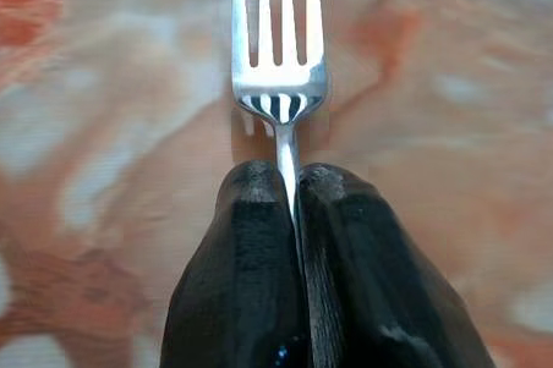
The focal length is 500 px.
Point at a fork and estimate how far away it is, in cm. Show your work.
Location: (283, 92)
Edges: (236, 102), (325, 94)
Size in pixels = √((325 - 236)² + (102 - 94)²) = 89 px
True size ≈ 2.4 cm
Depth = focal length · true size / size in pixels = 500 · 2.4 / 89 = 13.5 cm
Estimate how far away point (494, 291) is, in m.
0.098
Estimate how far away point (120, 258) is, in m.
0.106
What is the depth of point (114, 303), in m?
0.100
